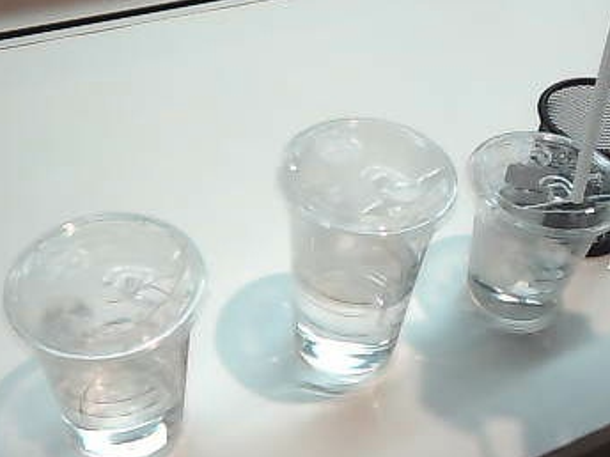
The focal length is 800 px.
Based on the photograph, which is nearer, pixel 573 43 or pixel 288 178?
pixel 288 178

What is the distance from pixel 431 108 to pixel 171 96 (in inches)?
9.21

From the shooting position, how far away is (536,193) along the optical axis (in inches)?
19.03

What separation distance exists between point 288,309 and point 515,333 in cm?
15.1

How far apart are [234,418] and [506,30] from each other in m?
0.528

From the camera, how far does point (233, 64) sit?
0.754 m

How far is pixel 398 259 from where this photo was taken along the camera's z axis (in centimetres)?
42.2

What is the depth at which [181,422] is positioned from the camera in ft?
1.542

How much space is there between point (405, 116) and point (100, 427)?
0.404 metres

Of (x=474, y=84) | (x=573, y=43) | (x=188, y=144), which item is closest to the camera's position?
(x=188, y=144)

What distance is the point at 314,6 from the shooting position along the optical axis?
0.841 m

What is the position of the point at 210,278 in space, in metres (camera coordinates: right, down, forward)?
(-0.066, 0.035, 0.561)

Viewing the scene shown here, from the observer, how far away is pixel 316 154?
43.1cm

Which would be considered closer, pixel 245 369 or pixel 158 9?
pixel 245 369

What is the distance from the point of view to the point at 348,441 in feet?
1.565

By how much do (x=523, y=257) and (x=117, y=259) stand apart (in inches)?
9.57

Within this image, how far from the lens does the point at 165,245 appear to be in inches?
16.14

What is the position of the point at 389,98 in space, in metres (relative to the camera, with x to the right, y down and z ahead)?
(0.077, -0.119, 0.727)

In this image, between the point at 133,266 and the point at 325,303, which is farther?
the point at 325,303

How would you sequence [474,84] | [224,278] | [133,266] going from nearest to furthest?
[133,266], [224,278], [474,84]

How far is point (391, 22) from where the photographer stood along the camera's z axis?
825 millimetres

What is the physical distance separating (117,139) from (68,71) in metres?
0.113

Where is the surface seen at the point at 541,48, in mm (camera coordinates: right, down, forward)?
(237, -180, 803)
